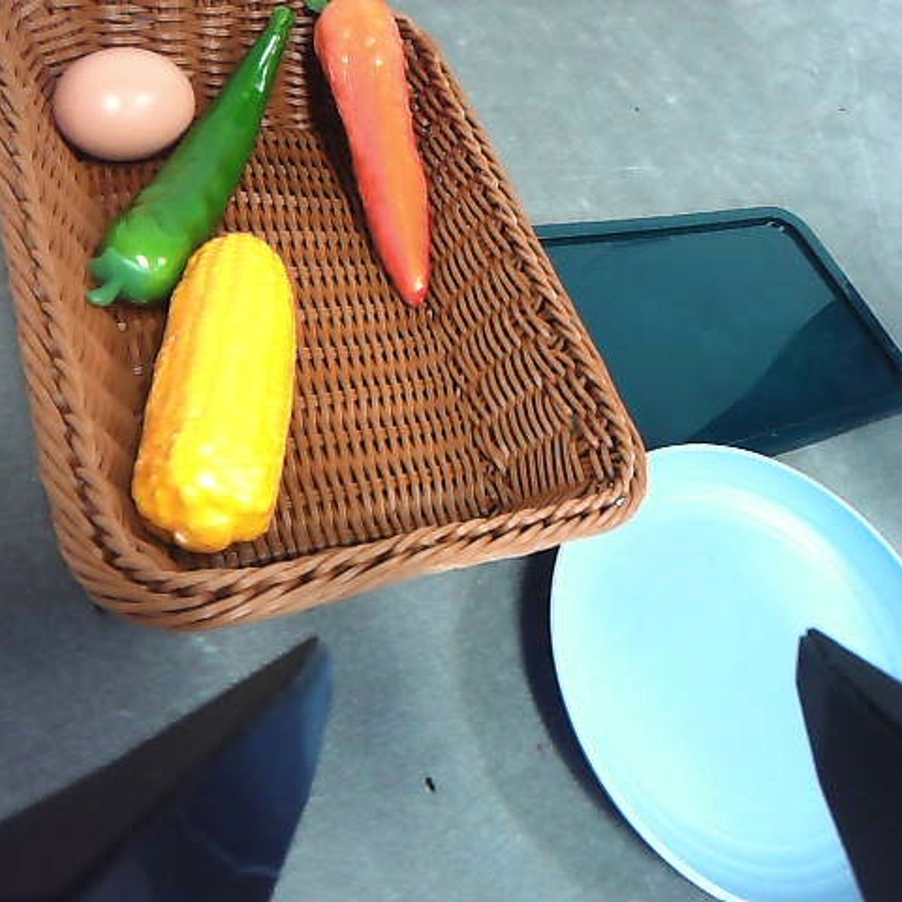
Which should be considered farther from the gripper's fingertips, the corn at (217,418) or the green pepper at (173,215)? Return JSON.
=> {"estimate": "green pepper"}
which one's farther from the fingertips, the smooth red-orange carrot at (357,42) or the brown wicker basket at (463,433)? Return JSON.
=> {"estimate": "smooth red-orange carrot"}
